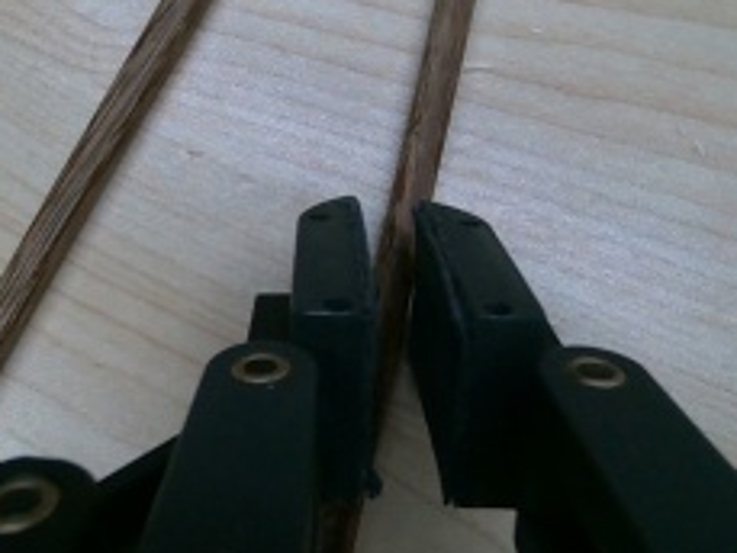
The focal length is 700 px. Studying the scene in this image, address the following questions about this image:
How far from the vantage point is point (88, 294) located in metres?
0.108

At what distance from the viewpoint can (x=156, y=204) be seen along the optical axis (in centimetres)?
11.2

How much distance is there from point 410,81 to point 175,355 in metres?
0.061

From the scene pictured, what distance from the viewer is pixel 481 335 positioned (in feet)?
0.246

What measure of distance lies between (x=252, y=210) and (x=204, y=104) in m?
0.021

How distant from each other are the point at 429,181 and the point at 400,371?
0.037 meters

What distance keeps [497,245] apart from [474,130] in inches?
1.58

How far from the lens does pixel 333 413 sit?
7.8 cm

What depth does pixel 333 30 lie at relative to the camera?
123mm

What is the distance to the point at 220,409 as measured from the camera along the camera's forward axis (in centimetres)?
6.4

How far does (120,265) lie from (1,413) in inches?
1.10

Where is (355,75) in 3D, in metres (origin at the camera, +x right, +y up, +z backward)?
(-0.002, 0.035, -0.122)

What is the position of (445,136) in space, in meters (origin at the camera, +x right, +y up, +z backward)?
(0.013, 0.024, -0.121)

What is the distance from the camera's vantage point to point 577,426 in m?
0.064

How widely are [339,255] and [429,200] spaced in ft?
0.102

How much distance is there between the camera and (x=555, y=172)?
4.81 inches

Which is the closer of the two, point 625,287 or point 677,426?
point 677,426

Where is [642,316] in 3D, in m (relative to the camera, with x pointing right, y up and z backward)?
(0.045, -0.006, -0.118)

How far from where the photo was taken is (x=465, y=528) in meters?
0.108
